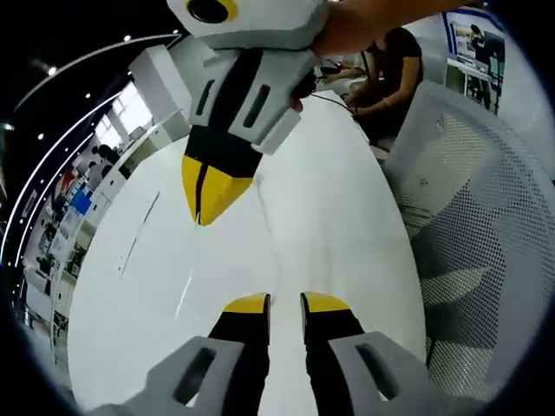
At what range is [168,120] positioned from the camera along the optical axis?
275.4 cm

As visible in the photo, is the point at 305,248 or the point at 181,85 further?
the point at 181,85

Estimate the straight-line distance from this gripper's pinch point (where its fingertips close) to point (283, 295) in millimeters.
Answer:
88

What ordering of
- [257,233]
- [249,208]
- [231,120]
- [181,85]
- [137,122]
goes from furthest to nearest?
[137,122], [181,85], [249,208], [257,233], [231,120]

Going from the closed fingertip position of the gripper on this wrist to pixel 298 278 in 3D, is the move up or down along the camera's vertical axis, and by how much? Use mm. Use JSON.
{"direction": "down", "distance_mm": 32}

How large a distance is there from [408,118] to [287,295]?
29.5cm

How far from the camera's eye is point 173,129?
2.90 metres

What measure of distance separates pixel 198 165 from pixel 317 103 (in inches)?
22.17

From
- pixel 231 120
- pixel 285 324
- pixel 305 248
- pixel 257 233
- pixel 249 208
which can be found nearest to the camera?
pixel 231 120

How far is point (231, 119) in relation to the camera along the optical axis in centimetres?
10.7

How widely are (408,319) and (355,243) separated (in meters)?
0.12

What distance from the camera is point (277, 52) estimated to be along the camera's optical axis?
74mm

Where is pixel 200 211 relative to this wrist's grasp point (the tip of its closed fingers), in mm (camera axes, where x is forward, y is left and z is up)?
(-4, 55, 49)

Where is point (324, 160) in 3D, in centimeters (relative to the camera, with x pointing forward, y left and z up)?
(32.7, -7.8, 9.0)

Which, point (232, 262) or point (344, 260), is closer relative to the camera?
point (344, 260)

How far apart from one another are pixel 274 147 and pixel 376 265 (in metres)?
0.17

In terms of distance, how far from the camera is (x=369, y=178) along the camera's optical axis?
0.879ft

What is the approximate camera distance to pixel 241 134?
3.72 inches

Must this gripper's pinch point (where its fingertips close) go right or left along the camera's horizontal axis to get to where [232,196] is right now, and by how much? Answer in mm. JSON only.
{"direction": "left", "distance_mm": 29}

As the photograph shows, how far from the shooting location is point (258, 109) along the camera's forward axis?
92 millimetres

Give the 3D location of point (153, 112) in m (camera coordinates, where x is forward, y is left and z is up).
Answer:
(3.169, 3.123, 2.348)

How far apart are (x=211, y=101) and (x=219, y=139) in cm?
2.8

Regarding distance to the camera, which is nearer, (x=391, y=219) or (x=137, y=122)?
(x=391, y=219)

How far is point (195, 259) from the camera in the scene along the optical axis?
26.9 centimetres

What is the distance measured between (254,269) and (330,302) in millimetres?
157

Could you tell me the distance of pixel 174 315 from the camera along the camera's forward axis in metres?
0.21

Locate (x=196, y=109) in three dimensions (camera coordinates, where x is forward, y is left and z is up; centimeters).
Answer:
(10.3, 5.9, 6.8)
